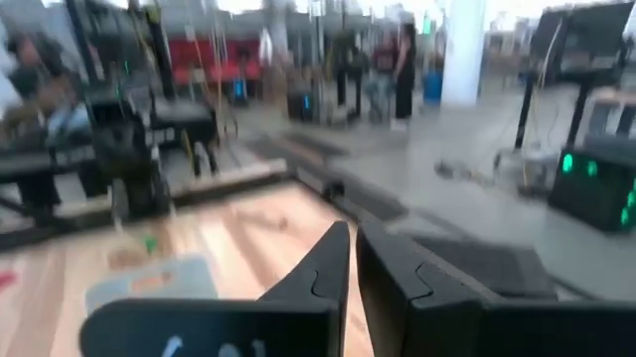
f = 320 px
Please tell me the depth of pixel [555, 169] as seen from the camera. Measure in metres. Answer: 2.94 metres
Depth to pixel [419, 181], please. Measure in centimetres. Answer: 305 centimetres
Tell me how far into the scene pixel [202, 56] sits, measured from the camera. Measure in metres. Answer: 4.66 metres
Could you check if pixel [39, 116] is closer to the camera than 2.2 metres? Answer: yes
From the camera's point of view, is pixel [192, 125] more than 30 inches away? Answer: yes
